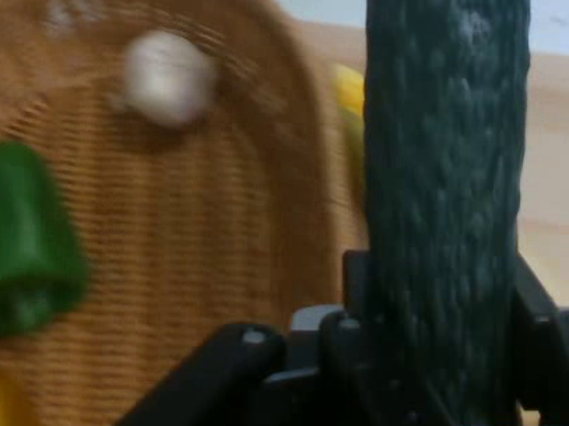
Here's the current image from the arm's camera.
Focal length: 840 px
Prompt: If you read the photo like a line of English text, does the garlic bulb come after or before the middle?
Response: before

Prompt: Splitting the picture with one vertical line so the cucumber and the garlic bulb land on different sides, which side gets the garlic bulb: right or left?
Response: left

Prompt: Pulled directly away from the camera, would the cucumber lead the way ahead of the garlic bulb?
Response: no

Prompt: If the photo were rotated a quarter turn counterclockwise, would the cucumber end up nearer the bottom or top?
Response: top

